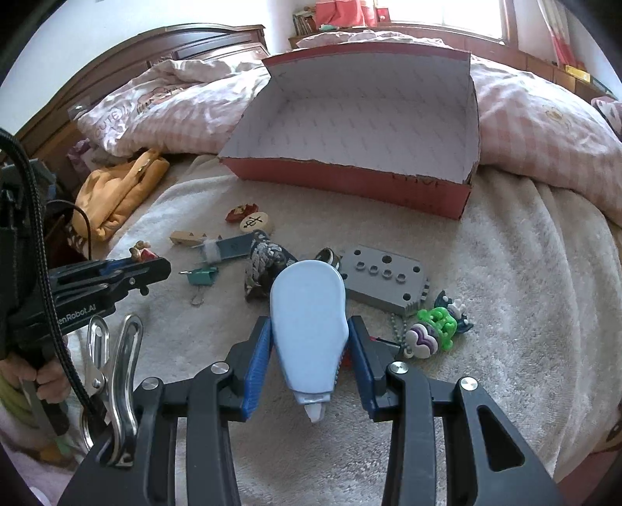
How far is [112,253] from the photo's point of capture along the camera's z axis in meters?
0.275

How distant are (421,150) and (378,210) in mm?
94

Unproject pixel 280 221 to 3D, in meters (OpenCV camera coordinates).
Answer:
(-0.030, -0.039, 0.227)

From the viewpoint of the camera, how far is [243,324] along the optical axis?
161 mm

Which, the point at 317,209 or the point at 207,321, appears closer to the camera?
the point at 207,321

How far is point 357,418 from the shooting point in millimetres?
109

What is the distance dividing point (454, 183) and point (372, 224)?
7.9cm

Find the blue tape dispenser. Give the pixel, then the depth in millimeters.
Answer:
(306, 323), 112 millimeters

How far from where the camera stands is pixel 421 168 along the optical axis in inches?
8.34

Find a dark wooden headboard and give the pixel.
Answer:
[163, 51]

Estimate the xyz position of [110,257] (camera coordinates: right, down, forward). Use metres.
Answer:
(-0.308, -0.007, 0.272)

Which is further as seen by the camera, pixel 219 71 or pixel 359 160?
pixel 219 71

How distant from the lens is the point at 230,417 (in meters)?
0.064

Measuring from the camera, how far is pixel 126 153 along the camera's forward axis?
503mm

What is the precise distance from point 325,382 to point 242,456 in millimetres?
78

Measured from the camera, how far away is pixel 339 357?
0.102 m

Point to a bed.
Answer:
(524, 241)

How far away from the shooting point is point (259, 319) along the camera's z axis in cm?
11.6

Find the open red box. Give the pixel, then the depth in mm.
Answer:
[350,182], 209 mm

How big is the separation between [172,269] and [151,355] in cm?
9.4

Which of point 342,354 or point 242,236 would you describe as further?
point 242,236
